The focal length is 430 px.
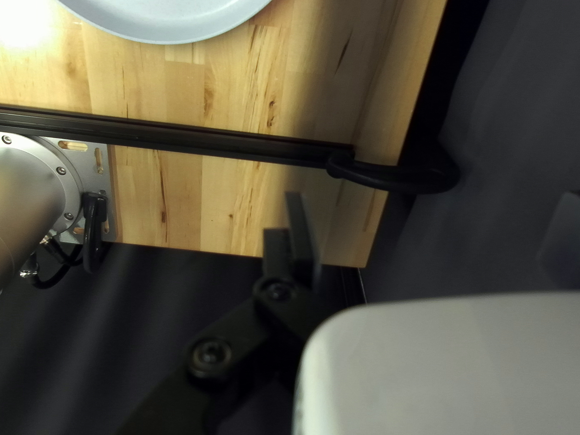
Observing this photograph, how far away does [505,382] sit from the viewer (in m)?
0.07

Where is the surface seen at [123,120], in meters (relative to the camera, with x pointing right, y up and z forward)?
(-0.159, 0.093, 0.394)

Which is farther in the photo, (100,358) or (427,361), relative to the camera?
(100,358)

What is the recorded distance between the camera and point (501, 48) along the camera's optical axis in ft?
1.41

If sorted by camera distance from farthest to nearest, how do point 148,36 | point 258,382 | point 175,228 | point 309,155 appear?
point 175,228 → point 309,155 → point 148,36 → point 258,382

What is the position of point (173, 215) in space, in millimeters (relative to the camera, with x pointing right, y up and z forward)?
(-128, 2, 458)

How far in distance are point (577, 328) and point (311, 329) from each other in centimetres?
4.6

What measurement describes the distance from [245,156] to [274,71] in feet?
0.26

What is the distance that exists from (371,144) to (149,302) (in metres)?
0.40

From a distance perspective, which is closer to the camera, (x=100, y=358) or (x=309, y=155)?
(x=309, y=155)

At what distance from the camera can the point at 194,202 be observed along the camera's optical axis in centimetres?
44.9

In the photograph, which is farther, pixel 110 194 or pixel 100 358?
pixel 100 358

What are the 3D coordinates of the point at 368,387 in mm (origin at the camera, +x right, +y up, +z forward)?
(12, -26, 67)

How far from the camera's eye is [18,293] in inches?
23.35

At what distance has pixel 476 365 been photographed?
2.73 inches

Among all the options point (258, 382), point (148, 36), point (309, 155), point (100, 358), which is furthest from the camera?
point (100, 358)

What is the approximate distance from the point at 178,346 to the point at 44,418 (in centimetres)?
17.5

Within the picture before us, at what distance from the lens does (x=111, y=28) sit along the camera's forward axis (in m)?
0.33

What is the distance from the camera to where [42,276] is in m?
0.51

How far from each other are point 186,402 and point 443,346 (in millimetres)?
50

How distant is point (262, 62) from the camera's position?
0.37m

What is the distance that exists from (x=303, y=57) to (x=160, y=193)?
0.20 m

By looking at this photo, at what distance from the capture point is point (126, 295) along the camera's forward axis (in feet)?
2.04
